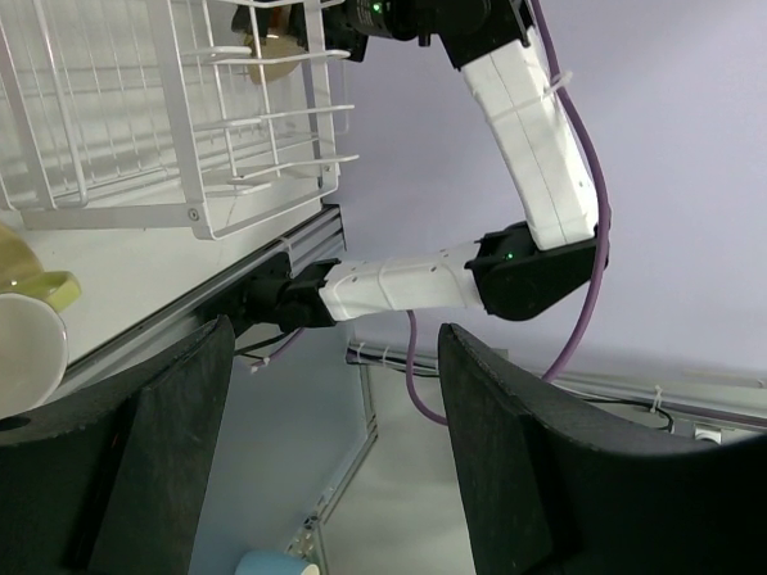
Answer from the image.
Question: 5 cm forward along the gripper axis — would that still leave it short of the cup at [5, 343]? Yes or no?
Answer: Yes.

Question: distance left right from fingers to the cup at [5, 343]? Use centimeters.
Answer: 24.9 cm to the left.

